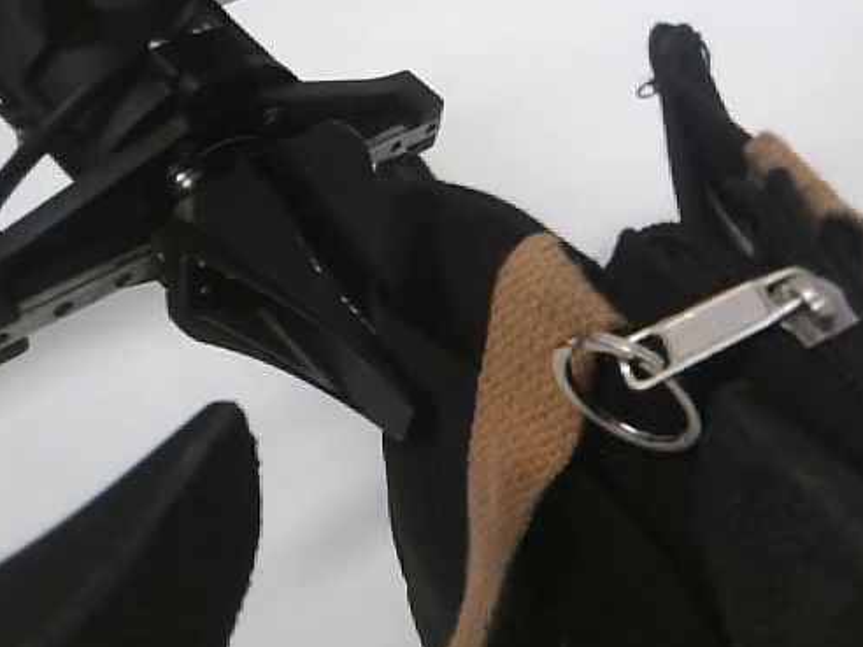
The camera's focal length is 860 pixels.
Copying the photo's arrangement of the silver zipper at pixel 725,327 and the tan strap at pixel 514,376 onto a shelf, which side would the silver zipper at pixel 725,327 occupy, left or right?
right
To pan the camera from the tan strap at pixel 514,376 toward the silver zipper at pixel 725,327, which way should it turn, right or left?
right
